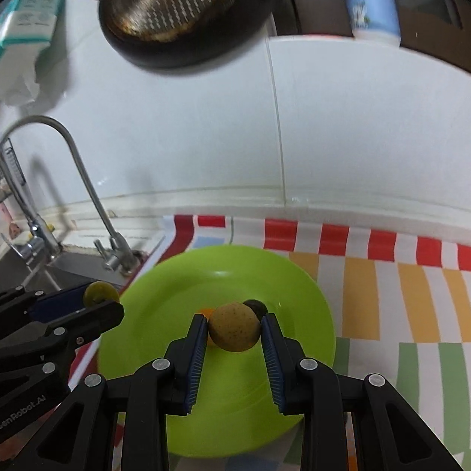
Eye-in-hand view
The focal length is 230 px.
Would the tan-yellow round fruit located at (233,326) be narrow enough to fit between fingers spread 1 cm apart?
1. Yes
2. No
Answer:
2. No
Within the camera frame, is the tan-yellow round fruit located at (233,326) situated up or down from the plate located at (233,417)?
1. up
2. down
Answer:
1. up
